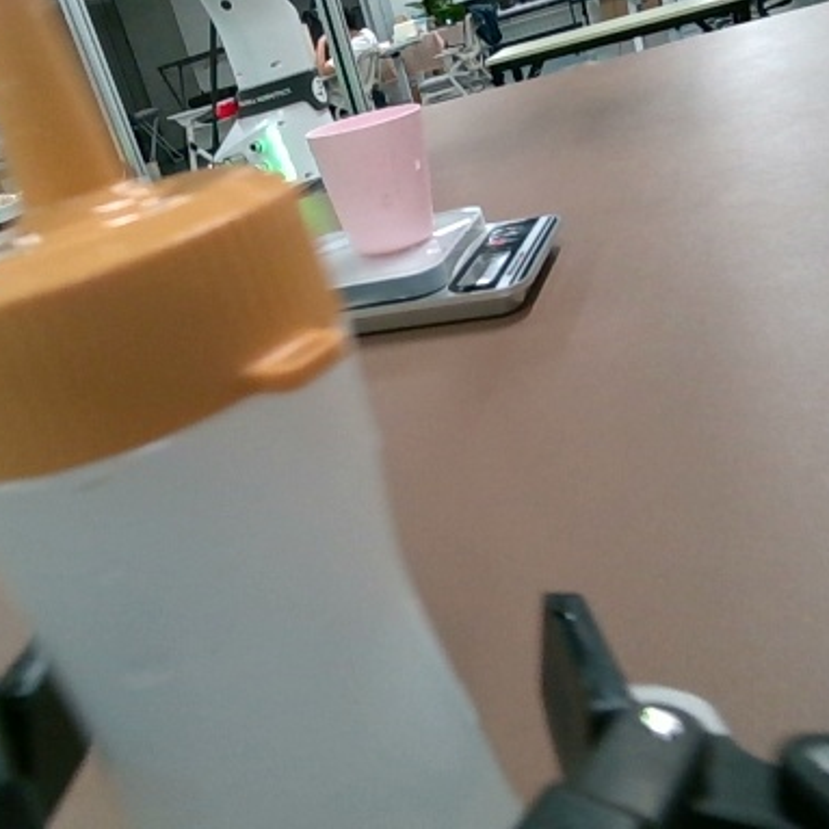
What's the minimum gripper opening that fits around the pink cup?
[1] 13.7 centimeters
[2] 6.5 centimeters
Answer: 2
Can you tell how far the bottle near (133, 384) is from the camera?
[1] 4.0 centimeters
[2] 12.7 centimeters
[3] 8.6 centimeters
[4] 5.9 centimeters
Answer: 3
